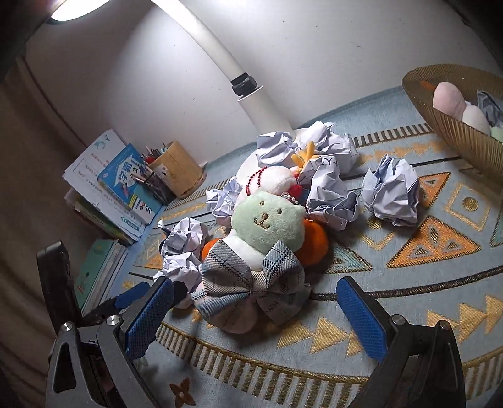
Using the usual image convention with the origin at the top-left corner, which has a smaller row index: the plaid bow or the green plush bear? the green plush bear
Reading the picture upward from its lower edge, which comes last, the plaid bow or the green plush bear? the green plush bear
